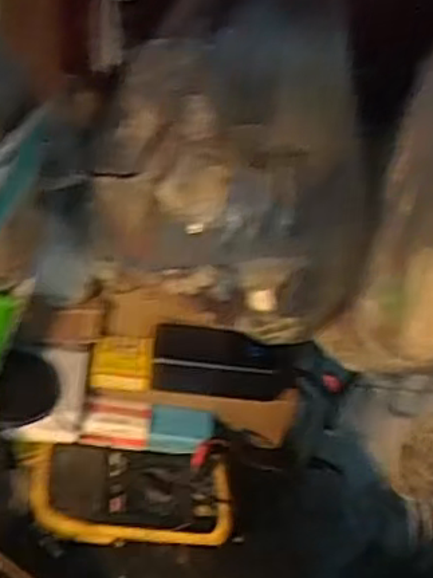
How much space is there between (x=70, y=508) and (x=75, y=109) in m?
0.360

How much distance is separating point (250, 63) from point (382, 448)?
626mm

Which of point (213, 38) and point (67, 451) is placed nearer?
point (213, 38)

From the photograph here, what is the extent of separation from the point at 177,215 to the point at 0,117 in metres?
0.203

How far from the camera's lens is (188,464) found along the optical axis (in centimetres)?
75.7

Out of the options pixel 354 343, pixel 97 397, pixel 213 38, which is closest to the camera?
pixel 213 38

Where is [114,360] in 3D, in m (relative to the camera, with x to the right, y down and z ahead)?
(-0.103, 0.072, 0.767)

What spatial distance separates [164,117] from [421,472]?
2.264ft

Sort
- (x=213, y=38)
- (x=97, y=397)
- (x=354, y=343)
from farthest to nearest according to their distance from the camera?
(x=97, y=397)
(x=354, y=343)
(x=213, y=38)

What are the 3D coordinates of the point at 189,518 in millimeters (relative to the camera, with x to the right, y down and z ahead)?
(-25, 215, 711)

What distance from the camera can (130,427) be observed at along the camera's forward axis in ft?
2.474

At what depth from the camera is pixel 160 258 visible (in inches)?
23.83

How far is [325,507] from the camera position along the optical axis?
3.549ft

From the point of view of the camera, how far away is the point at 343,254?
24.47 inches

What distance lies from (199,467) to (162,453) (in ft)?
0.146

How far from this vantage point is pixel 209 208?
56.9 cm

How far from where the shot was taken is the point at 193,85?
22.45 inches

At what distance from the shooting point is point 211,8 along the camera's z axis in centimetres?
60.9

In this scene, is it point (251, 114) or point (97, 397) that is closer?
point (251, 114)

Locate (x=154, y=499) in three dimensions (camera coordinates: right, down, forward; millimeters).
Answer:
(-58, 199, 714)

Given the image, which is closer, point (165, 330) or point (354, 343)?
point (354, 343)

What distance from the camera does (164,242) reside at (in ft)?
1.948

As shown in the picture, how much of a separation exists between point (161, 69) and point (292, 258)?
17.0 cm
